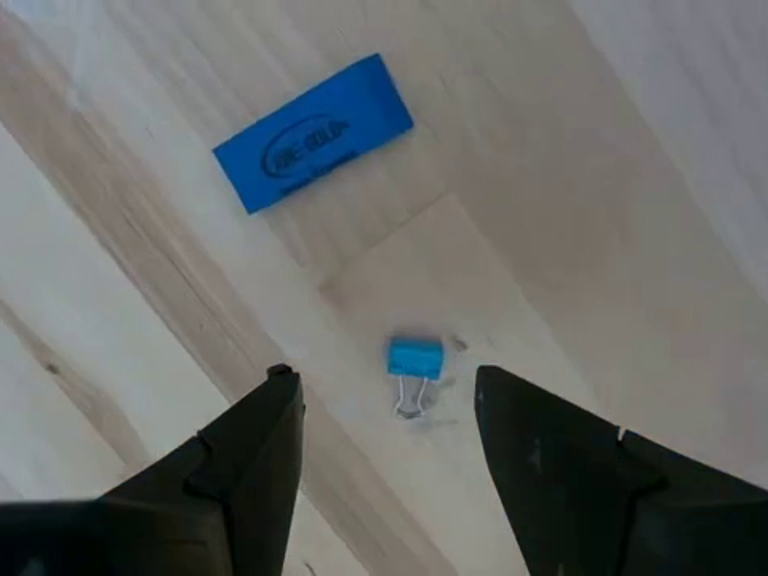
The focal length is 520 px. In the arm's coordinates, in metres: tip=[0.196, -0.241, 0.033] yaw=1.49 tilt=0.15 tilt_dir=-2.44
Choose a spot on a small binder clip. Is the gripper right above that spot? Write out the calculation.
Small binder clip: at (415, 360)
Where the gripper would land: (389, 326)
Gap right in the picture ≈ 0.007 m
Gap up in the picture ≈ -0.009 m
Picture right, in the arm's axes = (cos(yaw), sin(yaw)) = (cos(1.49), sin(1.49)) = (0.081, 0.997)
Picture up, in the arm's axes = (-sin(yaw), cos(yaw)) = (-0.997, 0.081)
Move = gap right × picture right + gap up × picture up = 0.007 × (0.081, 0.997) + (-0.009) × (-0.997, 0.081) = (0.010, 0.006) m
Target = tip + move = (0.196, -0.241) + (0.010, 0.006) = (0.206, -0.235) m
Distance to move = √(0.010² + 0.006²) = 0.012 m
Lined up (within 0.02 m)? 0.012 < 0.02, so yes
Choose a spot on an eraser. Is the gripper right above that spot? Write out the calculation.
Eraser: at (312, 132)
Where the gripper would land: (389, 326)
Gap right in the picture ≈ -0.020 m
Gap up in the picture ≈ 0.054 m
Picture right, in the arm's axes = (cos(yaw), sin(yaw)) = (cos(1.49), sin(1.49)) = (0.081, 0.997)
Picture up, in the arm's axes = (-sin(yaw), cos(yaw)) = (-0.997, 0.081)
Move = gap right × picture right + gap up × picture up = -0.020 × (0.081, 0.997) + 0.054 × (-0.997, 0.081) = (-0.055, -0.016) m
Target = tip + move = (0.196, -0.241) + (-0.055, -0.016) = (0.141, -0.257) m
Distance to move = √((-0.055)² + (-0.016)²) = 0.057 m
Lined up (within 0.02 m)? 0.057 ≥ 0.02, so no
